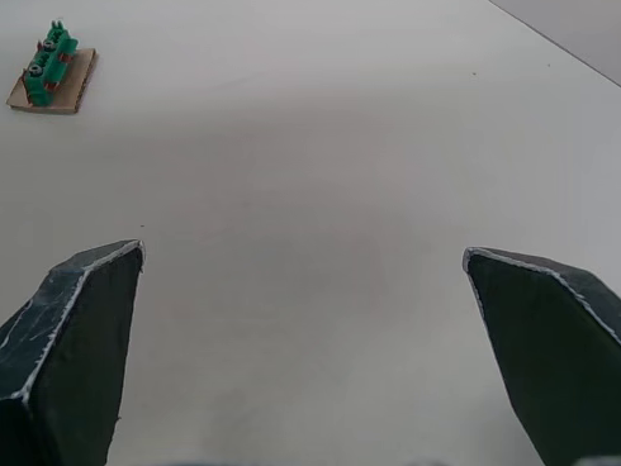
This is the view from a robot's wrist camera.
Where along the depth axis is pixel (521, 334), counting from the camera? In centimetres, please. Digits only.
9

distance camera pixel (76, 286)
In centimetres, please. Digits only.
7

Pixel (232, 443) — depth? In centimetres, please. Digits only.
13

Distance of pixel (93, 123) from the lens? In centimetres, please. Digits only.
21

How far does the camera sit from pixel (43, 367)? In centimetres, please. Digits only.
6

